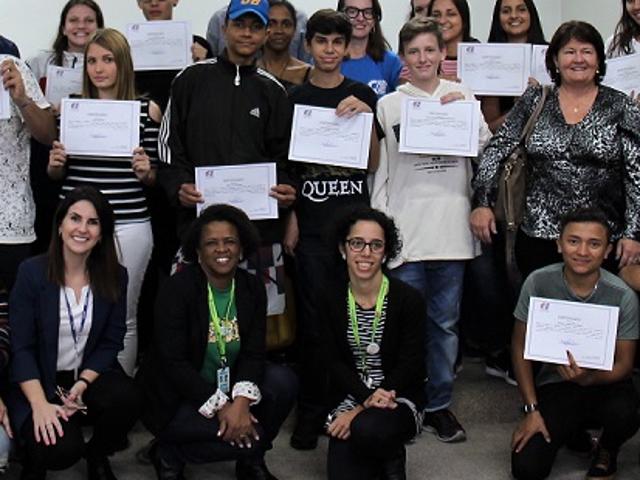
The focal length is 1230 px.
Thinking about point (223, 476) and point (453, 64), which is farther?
point (453, 64)

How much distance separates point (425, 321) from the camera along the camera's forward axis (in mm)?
4248

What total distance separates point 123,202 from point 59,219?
0.42 metres

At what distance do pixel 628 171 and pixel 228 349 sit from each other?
1.55 m

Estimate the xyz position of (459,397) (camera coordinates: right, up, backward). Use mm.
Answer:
(551, -624, -4947)

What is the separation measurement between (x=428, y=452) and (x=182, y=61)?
6.11 feet

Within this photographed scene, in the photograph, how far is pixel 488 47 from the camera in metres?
5.07

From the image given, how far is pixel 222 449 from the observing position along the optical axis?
4126 millimetres

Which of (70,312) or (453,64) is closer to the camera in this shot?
(70,312)

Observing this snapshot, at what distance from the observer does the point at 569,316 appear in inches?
165

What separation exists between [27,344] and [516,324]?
169 cm

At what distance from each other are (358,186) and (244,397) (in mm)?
978

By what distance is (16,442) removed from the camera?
411cm

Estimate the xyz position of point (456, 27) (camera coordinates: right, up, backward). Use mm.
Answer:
(586, 919, -5317)

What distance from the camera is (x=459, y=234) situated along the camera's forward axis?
15.1 feet

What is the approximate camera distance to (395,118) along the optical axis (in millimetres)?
4649

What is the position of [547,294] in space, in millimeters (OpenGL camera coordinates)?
(780, -188, -4288)

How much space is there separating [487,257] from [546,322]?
74cm

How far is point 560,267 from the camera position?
4.32m

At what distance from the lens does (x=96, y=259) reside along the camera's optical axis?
13.7 ft
